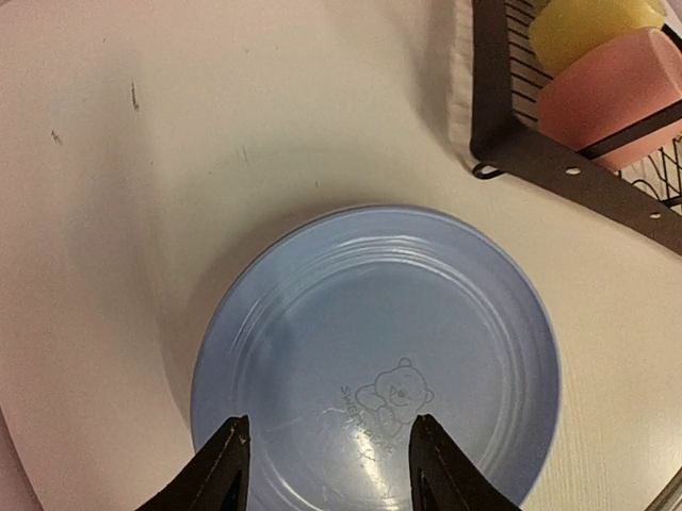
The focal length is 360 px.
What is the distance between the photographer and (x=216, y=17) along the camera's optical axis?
8.74 inches

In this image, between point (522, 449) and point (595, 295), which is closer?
point (522, 449)

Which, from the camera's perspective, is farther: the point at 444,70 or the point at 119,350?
the point at 444,70

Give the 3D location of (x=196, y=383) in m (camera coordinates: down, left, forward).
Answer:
(0.059, 0.059, 0.145)

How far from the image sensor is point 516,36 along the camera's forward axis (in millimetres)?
242

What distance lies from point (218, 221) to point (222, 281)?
34 mm

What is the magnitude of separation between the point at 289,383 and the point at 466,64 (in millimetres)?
260

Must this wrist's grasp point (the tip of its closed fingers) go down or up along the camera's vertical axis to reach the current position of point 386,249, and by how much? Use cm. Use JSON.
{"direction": "up", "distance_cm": 5.3}

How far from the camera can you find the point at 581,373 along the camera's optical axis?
22.4cm

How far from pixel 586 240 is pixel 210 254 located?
27.7 centimetres

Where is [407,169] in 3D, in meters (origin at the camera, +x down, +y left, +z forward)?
(-0.051, -0.048, 0.224)

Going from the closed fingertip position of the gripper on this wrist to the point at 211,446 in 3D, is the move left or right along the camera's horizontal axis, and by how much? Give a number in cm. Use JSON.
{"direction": "left", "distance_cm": 2.8}

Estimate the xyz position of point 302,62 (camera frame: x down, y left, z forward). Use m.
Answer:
(-0.128, 0.020, 0.225)

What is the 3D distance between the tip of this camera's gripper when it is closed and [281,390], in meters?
0.079

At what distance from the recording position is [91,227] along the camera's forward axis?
0.187 m

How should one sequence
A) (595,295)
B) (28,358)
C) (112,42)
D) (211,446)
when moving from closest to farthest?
(211,446), (28,358), (112,42), (595,295)

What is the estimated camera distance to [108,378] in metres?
0.175

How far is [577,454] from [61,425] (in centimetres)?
37.4

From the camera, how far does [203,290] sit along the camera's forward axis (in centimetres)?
19.3

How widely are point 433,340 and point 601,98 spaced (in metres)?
0.175

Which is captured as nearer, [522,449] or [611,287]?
[522,449]

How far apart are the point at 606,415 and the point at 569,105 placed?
0.819 feet

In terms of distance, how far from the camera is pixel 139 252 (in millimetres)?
189

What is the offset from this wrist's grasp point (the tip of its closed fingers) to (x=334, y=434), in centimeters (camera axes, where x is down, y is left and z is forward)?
(4.1, -0.2, 7.4)

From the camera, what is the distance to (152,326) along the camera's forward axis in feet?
0.605

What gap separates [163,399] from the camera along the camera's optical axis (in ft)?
0.586

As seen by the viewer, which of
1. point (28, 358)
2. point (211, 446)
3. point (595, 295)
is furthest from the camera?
point (595, 295)
